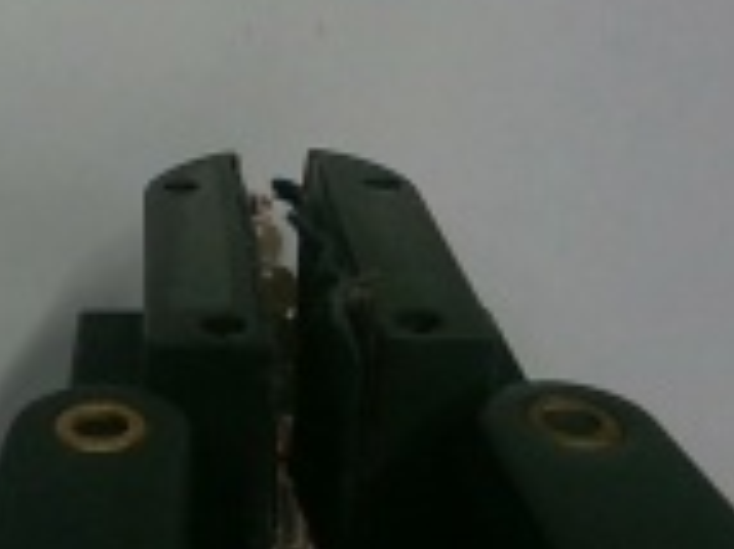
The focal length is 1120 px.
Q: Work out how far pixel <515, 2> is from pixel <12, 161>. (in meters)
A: around 0.07 m
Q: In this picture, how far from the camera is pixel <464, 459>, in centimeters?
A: around 8 cm
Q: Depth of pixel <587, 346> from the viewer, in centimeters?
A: around 13 cm
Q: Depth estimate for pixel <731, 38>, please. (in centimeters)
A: around 15 cm
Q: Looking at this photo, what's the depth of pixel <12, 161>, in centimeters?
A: around 12 cm
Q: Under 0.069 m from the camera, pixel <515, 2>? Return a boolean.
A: false
